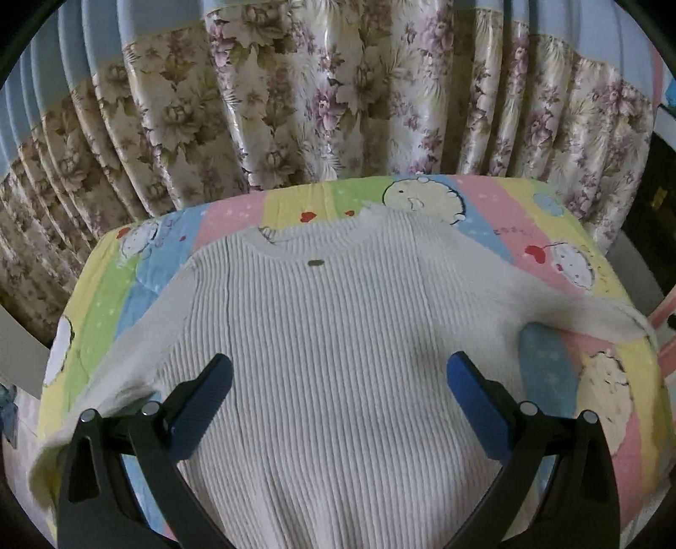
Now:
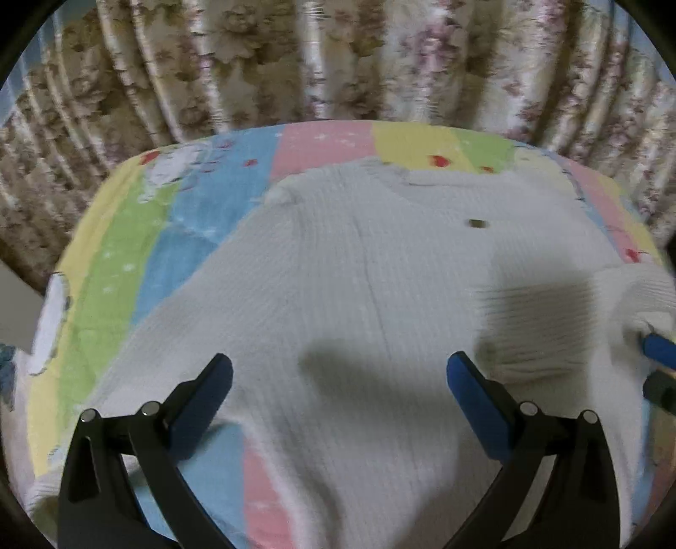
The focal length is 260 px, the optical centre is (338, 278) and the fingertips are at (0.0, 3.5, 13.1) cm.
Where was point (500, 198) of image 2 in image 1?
[344, 238]
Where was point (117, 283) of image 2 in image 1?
[104, 320]
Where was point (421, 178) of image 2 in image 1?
[283, 236]
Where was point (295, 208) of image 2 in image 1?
[196, 271]
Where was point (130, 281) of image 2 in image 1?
[112, 319]
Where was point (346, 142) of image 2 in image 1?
[243, 214]
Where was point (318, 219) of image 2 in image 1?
[208, 278]
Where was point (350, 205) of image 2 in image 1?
[228, 265]
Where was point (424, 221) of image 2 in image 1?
[273, 269]
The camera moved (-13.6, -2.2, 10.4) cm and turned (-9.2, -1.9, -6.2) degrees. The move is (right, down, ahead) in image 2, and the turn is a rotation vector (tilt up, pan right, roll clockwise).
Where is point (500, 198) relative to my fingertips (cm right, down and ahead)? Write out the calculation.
Match in image 1: (344, 238)
Lens distortion: too large to triangulate
Depth by eye: about 21.9 cm
Right of the camera: about 16.6 cm
Down from the camera: about -8.1 cm
Offset = (right, down, depth) - fingertips = (16.6, -8.1, 21.9) - (0.0, 3.5, 13.1) = (16.6, -11.6, 8.8) cm
Between the fingers? no
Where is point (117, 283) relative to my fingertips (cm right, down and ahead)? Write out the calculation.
Match in image 1: (104, 320)
Lens distortion: too large to triangulate
Depth by eye: about 18.3 cm
Right of the camera: about -21.2 cm
Down from the camera: about 0.5 cm
Offset = (right, down, depth) - fingertips = (-21.2, 0.5, 18.3) - (0.0, 3.5, 13.1) = (-21.2, -3.0, 5.2) cm
Between the fingers? no
